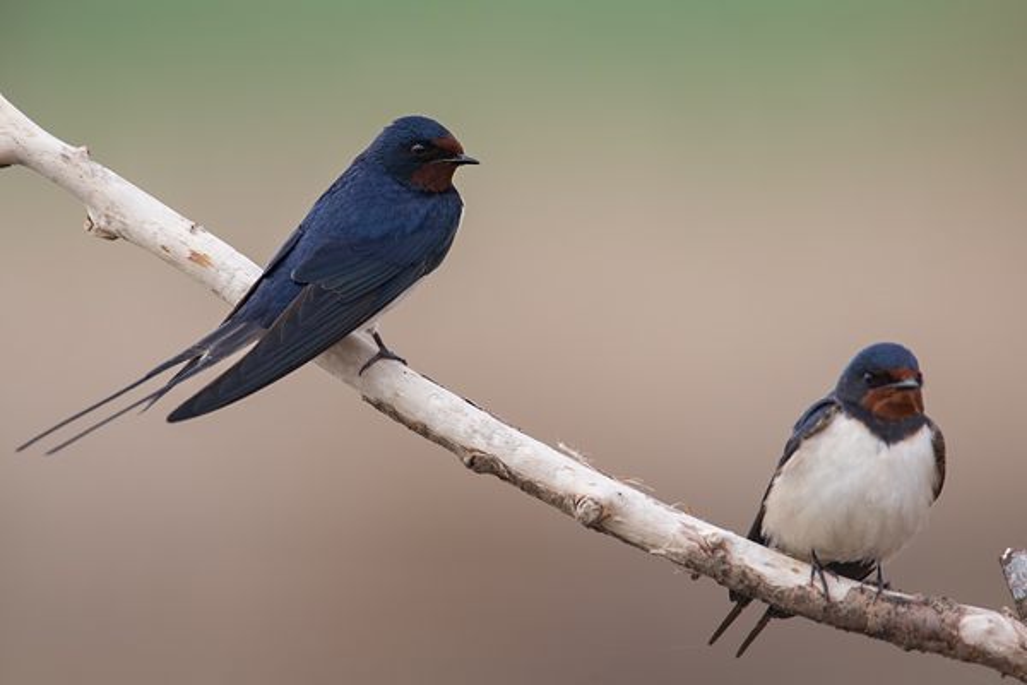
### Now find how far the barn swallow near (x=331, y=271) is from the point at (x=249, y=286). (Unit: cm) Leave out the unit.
3.1

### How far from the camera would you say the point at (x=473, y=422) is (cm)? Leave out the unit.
39.2

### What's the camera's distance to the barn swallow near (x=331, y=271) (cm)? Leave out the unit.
41.8

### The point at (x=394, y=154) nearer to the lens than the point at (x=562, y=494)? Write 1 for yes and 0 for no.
0

